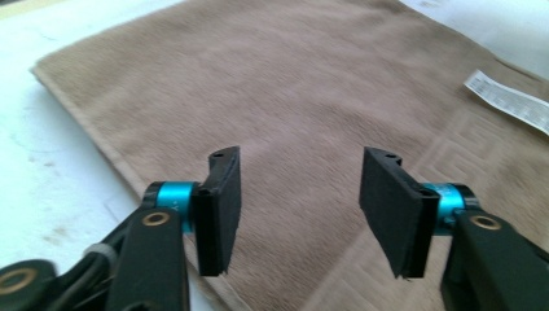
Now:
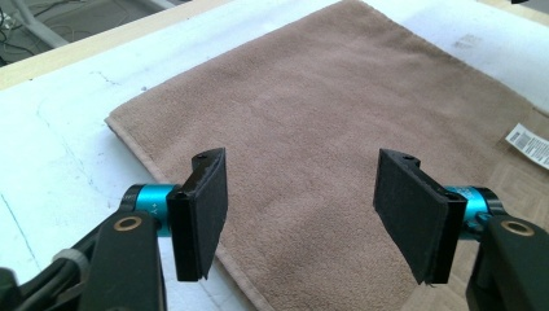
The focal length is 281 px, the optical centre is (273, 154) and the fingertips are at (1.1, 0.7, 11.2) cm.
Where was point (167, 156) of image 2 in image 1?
[97, 103]
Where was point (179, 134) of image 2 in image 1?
[114, 82]
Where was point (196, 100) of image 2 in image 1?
[136, 50]
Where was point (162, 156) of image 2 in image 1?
[91, 103]
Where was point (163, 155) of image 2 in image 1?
[93, 103]
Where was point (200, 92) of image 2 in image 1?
[141, 43]
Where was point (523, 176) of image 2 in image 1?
[482, 122]
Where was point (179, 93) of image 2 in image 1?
[117, 43]
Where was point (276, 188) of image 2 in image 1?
[218, 135]
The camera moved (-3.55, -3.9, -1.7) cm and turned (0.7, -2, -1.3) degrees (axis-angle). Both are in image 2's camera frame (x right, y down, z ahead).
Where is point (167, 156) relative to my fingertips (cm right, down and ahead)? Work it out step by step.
Match in image 1: (97, 103)
Lens distortion: small
Corrected for the turn = (97, 103) rotated by (-0.7, 2, 1.3) degrees = (112, 104)
Shift in x = 112 - 167 = -55 px
Pixels from centre = 112 - 273 = -161 px
Depth = (focal length * move right - pixels from centre * move ahead) / shift = (281 * (-3.55) - (-161) * (-1.7)) / (-55) = (-997.55 - 273.7) / (-55) = -1271.25 / (-55) = 23.1 cm
Right of the camera = (x - centre x) * depth / focal length = (167 - 273) * 23.1 / 281 = -8.7 cm
Down from the camera = (y - centre y) * depth / focal length = (156 - 154) * 23.1 / 281 = 0.2 cm
From the fingertips = (right, down, depth) - fingertips = (-8.7, 0.2, 23.1) - (1.1, 0.7, 11.2) = (-9.8, -0.5, 11.9) cm
Between the fingers? no
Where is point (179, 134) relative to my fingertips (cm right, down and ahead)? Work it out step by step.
Match in image 1: (114, 82)
Lens distortion: small
Corrected for the turn = (114, 82) rotated by (-0.7, 2, 1.3) degrees = (129, 84)
Shift in x = 129 - 179 = -50 px
Pixels from centre = 129 - 273 = -144 px
Depth = (focal length * move right - pixels from centre * move ahead) / shift = (281 * (-3.55) - (-144) * (-1.7)) / (-50) = (-997.55 - 244.8) / (-50) = -1242.35 / (-50) = 24.8 cm
Right of the camera = (x - centre x) * depth / focal length = (179 - 273) * 24.8 / 281 = -8.3 cm
Down from the camera = (y - centre y) * depth / focal length = (134 - 154) * 24.8 / 281 = -1.8 cm
From the fingertips = (right, down, depth) - fingertips = (-8.3, -1.8, 24.8) - (1.1, 0.7, 11.2) = (-9.4, -2.5, 13.6) cm
Between the fingers? no
